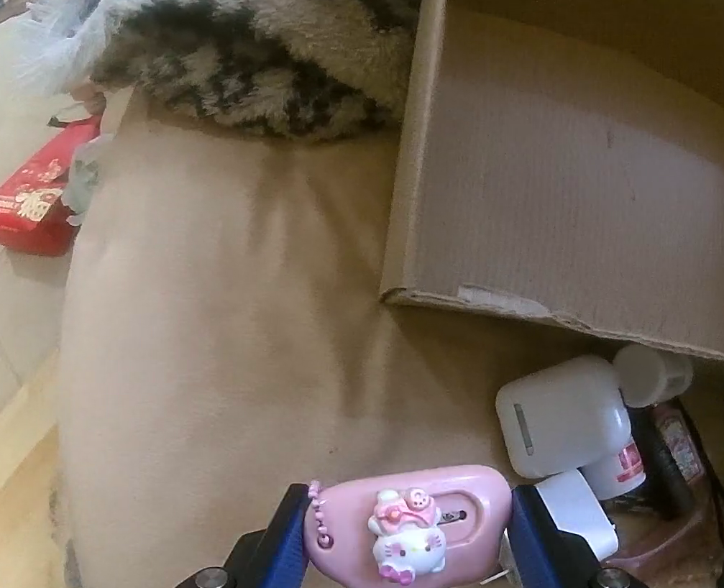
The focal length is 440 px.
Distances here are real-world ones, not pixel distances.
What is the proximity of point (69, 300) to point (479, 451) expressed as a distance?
0.696ft

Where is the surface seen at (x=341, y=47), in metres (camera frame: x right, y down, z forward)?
(-0.013, -0.116, 0.185)

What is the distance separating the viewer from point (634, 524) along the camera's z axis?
157 millimetres

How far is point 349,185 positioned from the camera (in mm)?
216

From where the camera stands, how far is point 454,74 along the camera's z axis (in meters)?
0.209

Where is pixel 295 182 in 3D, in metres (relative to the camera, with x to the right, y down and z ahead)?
(-0.034, -0.056, 0.216)

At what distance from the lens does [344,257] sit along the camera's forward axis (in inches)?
7.88

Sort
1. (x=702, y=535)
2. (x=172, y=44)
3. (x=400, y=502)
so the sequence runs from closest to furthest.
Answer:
(x=400, y=502), (x=702, y=535), (x=172, y=44)

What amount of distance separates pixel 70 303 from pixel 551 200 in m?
0.246

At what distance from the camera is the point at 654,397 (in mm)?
144

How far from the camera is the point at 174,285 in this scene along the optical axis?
193 millimetres

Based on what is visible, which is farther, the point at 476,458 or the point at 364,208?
the point at 364,208

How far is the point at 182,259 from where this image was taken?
0.198 metres

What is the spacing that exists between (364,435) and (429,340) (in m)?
0.049

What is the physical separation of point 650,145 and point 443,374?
0.594ft

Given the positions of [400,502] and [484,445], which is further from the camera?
[484,445]

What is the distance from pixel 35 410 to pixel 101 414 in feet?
1.622

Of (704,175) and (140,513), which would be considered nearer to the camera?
(140,513)

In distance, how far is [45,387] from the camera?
20.07 inches

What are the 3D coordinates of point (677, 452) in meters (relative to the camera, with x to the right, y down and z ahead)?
(0.152, 0.071, 0.164)

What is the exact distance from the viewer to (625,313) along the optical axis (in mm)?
197

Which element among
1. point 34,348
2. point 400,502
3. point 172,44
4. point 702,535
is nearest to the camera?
point 400,502

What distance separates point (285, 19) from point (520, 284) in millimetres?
167
